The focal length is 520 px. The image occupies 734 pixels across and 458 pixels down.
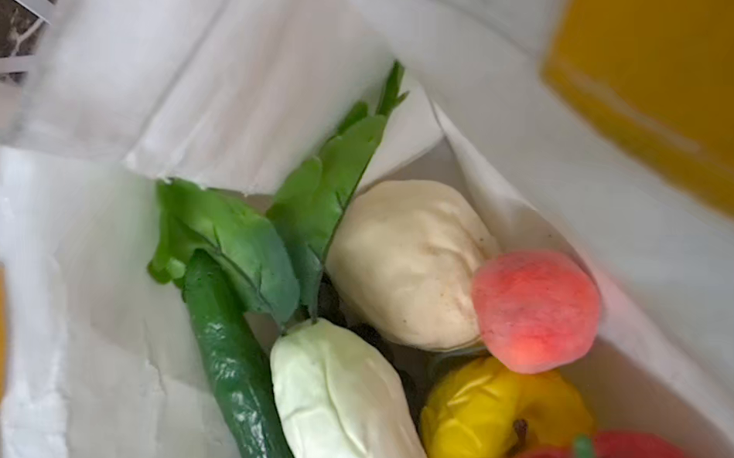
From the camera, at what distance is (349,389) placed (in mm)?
182

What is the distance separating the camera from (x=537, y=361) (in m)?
0.197

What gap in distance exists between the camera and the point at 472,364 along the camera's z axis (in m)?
0.218

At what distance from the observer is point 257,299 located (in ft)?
0.650

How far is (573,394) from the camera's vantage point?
8.27 inches

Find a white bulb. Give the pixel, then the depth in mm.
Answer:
[355,456], 174 mm

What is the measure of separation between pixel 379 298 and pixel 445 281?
2.7 cm

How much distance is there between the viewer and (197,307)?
7.88 inches

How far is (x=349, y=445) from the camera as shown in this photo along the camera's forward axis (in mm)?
175

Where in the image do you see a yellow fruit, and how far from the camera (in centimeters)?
(492,425), 20.3 centimeters

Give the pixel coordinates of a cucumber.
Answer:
[250, 400]

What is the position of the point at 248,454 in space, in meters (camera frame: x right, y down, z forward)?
(-0.048, 0.086, 0.201)

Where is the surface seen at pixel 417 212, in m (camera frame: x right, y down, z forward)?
(0.018, -0.006, 0.228)

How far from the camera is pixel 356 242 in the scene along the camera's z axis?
22.9cm
